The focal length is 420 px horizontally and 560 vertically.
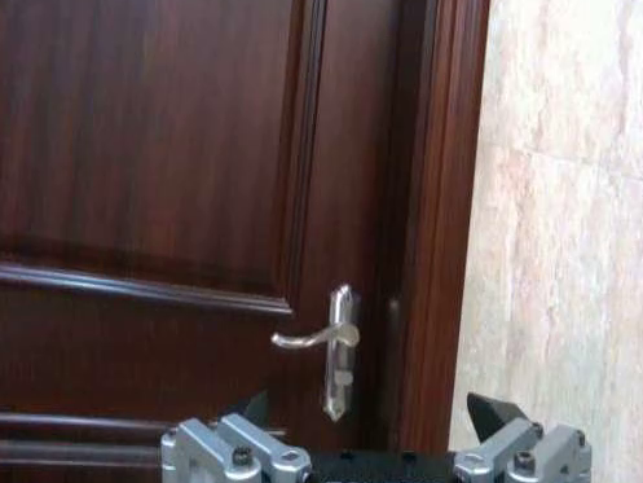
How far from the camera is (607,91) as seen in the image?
0.567 m

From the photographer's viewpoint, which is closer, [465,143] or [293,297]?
[465,143]

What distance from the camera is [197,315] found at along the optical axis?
56.1 centimetres

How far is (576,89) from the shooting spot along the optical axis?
55.8cm

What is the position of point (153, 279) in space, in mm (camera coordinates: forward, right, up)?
(554, -215, -37)

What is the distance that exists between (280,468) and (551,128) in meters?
0.563

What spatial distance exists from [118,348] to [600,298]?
2.135 feet

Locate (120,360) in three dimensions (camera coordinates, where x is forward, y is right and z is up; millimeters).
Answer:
(544, -253, -114)

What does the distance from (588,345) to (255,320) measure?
46.2cm

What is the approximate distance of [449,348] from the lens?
1.640 ft

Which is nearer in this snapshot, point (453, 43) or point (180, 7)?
point (453, 43)

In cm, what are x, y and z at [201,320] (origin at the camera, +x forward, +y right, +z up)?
(56.1, -15.7, -7.8)

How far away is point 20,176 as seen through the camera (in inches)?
20.81

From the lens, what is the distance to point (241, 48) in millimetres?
576

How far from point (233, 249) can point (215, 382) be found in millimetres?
135

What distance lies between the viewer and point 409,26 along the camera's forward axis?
583 mm

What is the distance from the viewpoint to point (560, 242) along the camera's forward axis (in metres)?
0.551

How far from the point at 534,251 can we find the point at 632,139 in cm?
20.0

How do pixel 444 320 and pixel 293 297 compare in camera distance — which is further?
pixel 293 297

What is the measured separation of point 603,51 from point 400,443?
1.608ft

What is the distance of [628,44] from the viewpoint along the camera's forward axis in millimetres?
573
